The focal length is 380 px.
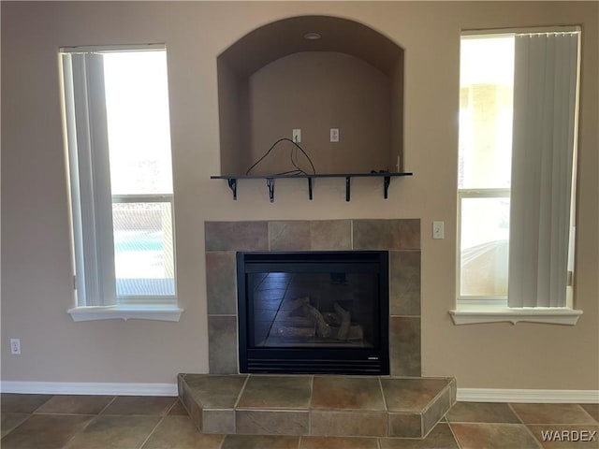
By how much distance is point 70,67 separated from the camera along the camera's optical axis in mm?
2436

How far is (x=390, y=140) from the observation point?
2723 mm

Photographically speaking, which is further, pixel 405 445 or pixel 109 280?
pixel 109 280

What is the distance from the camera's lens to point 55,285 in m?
2.55

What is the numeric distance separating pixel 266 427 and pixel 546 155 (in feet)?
7.48

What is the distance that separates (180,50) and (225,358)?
199 cm

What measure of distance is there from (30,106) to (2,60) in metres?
0.35

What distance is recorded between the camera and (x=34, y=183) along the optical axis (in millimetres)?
2508

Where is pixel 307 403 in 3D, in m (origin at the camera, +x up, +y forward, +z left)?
(-1.02, 2.17, -0.05)

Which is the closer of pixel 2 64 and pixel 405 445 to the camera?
pixel 405 445

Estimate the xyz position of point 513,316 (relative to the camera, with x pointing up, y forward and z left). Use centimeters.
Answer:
(-57, 234, -132)

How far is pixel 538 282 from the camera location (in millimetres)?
2338

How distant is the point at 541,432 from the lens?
2.10m

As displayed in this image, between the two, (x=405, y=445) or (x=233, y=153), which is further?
(x=233, y=153)

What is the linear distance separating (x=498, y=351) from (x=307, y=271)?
130cm

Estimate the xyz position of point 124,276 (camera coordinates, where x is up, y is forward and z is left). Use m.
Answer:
(-0.35, 2.58, 1.19)

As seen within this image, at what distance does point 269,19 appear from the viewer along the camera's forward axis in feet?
7.55

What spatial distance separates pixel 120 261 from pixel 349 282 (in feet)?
5.07

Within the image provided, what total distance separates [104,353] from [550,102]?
127 inches

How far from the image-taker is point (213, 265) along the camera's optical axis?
2.48 meters

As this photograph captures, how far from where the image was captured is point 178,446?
6.66 ft
